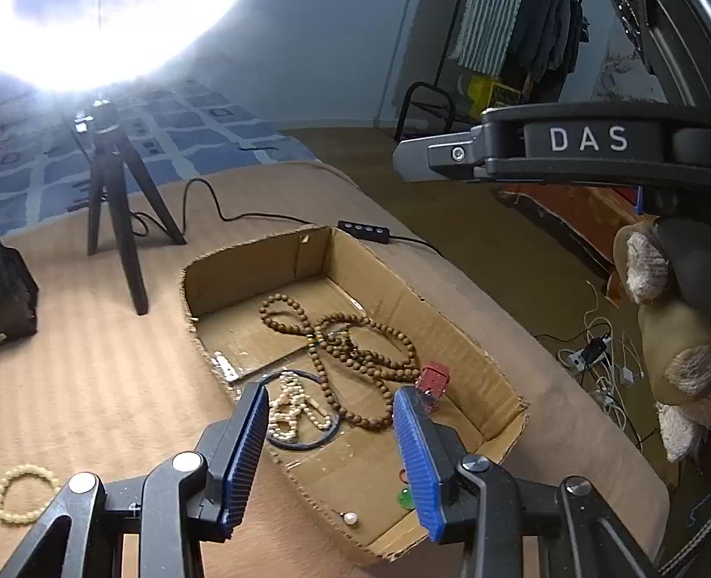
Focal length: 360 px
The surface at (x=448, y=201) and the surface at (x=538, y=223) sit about 46 centimeters from each other.
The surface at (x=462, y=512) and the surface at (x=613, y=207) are 157 centimeters apart.
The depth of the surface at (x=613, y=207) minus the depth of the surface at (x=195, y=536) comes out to 112 centimeters.
